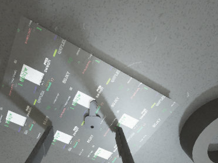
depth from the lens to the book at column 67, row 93 Roughly 12.4 centimetres.
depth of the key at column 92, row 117 Roughly 13.3 centimetres.
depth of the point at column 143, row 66 Roughly 14.2 centimetres.
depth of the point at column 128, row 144 Roughly 15.4 centimetres.
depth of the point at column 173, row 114 Roughly 16.6 centimetres.
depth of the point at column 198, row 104 Roughly 16.6 centimetres.
